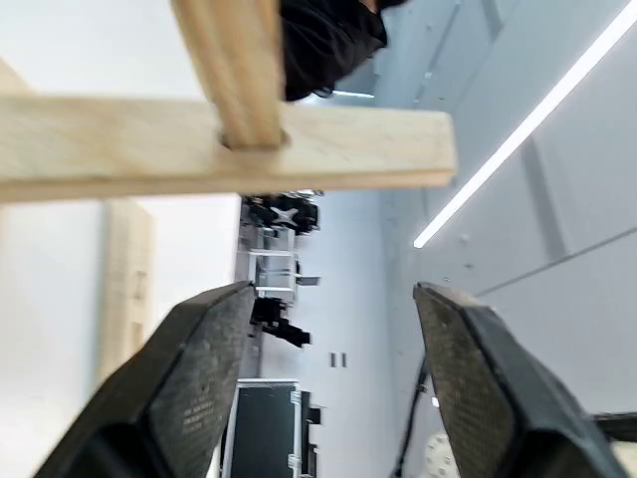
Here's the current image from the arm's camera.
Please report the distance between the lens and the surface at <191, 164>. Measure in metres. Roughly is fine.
0.12 metres
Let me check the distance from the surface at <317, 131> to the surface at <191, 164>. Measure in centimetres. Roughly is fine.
5 centimetres
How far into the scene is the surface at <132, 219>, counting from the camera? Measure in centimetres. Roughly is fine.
30 centimetres
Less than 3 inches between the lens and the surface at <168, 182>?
No
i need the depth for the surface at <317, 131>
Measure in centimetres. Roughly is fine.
13 centimetres
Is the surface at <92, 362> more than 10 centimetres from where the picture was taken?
Yes
